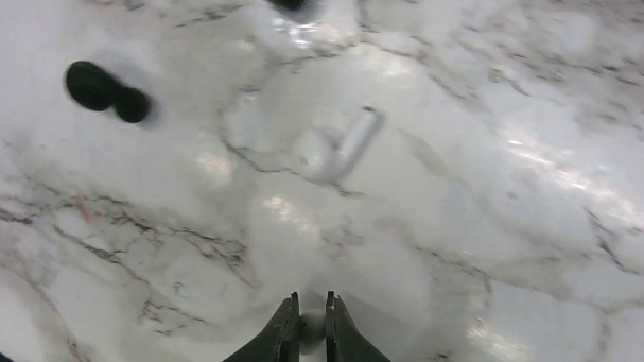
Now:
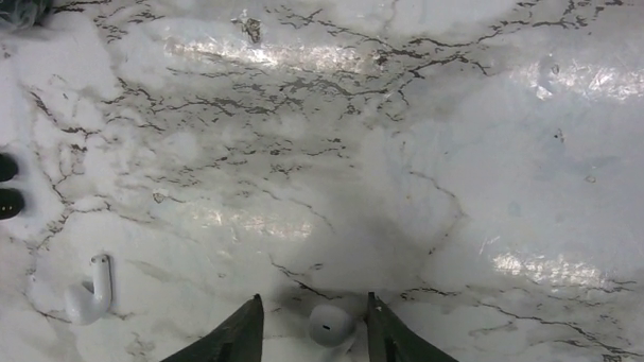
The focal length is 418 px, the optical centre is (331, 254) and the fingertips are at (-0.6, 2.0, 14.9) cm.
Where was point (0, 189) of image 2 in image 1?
out of view
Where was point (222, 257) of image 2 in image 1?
[528, 175]
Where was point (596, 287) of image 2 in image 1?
out of view
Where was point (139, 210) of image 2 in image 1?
[460, 79]
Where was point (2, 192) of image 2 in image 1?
out of view
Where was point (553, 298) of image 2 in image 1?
out of view
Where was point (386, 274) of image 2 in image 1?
out of view
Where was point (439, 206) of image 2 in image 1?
out of view
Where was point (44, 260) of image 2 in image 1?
[280, 83]
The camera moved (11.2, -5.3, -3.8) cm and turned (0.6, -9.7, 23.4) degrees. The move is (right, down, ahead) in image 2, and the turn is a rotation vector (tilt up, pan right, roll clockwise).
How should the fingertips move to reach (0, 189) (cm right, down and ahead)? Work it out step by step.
Match in image 1: out of view, so can't triangulate
Depth by eye ~ 16.7 cm
Right of the camera ~ -13.4 cm
Down from the camera ~ -2.7 cm
Offset = (right, down, depth) - fingertips = (-13.4, -2.7, 16.7) - (-0.6, 2.0, 14.9) = (-12.8, -4.7, 1.8) cm
Between the fingers? no
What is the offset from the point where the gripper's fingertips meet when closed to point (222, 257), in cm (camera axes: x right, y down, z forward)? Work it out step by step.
Match in image 1: (528, 175)
Lens distortion: small
Without the rotation = (528, 175) rotated by (-0.6, 9.7, -23.4) degrees = (567, 79)
Shift in x = 567 - 222 = 345 px
Pixels from centre = 567 - 331 = 236 px
Depth = (focal length * move right - pixels from centre * move ahead) / shift = (418 * 11.2 - 236 * (-3.8)) / 345 = (4681.6 - (-896.8)) / 345 = 5578.4 / 345 = 16.2 cm
Right of the camera = (x - centre x) * depth / focal length = (222 - 331) * 16.2 / 418 = -4.2 cm
Down from the camera = (y - centre y) * depth / focal length = (257 - 254) * 16.2 / 418 = 0.1 cm
Offset = (right, down, depth) - fingertips = (-4.2, 0.1, 16.2) - (-0.6, 2.0, 14.9) = (-3.6, -1.9, 1.3) cm
Between the fingers? no
